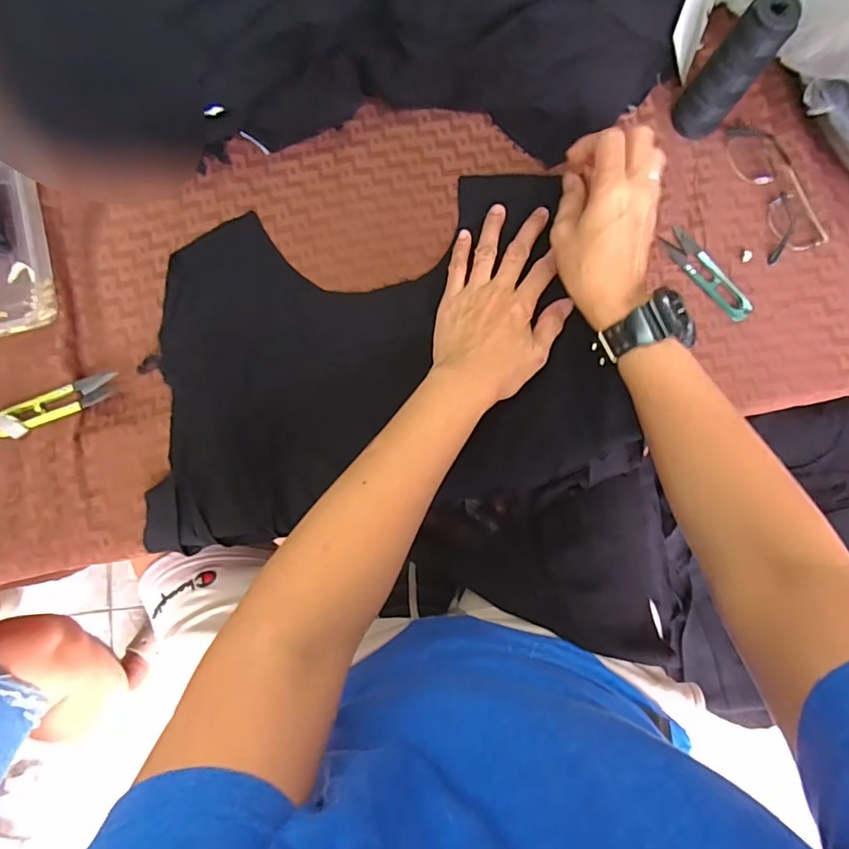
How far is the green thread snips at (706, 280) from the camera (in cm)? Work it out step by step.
Edges: (671, 231), (750, 314)
Actual size ≈ 10.1 cm
Apparent size = √((750 − 671)² + (314 − 231)²) = 115 px
Focal length ≈ 520 px
Distance = focal length × actual size / apparent size = 520 × 10.1 / 115 = 45.7 cm
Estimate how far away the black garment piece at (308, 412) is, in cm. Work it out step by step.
Edges: (147, 498), (665, 502)
Actual size ≈ 43.5 cm
Apparent size = √((665 − 147)² + (502 − 498)²) = 518 px
Distance = focal length × actual size / apparent size = 520 × 43.5 / 518 = 43.7 cm
